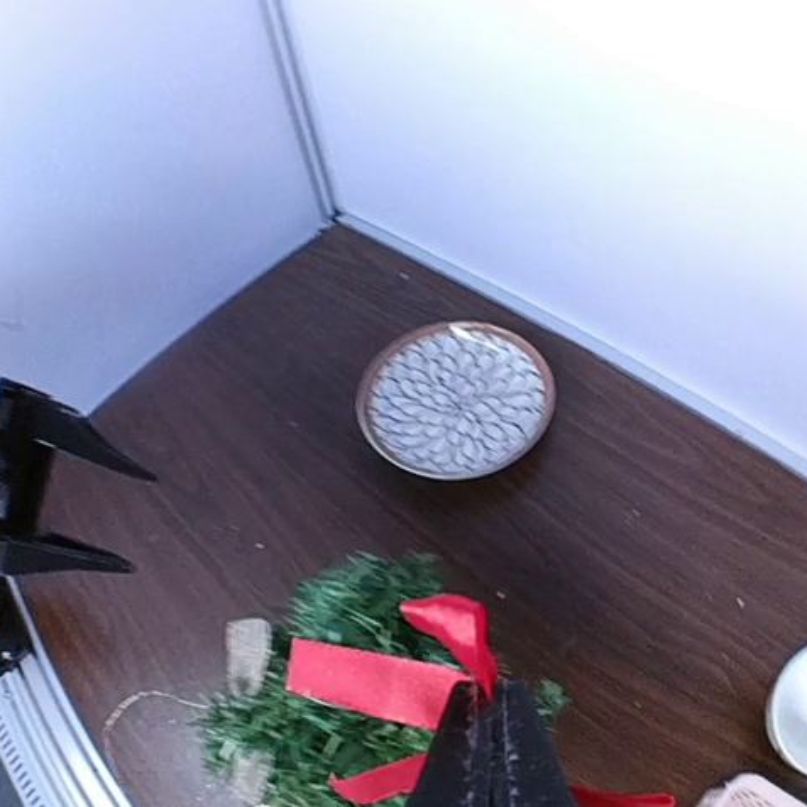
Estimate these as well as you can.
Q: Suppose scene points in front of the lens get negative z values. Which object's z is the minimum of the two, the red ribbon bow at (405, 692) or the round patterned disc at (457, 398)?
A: the round patterned disc
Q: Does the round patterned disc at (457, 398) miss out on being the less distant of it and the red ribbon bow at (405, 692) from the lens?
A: yes
